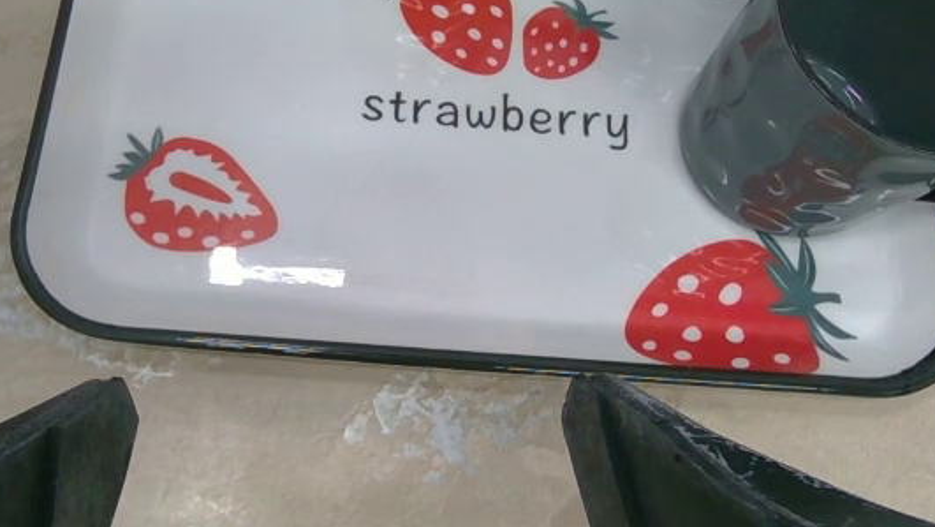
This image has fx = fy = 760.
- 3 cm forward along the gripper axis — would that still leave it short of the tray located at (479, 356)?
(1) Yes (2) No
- 1
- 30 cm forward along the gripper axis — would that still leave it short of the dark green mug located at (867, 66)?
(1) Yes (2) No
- 2
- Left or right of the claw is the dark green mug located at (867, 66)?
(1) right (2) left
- 1
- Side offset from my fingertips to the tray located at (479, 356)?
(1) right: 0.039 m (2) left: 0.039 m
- 1
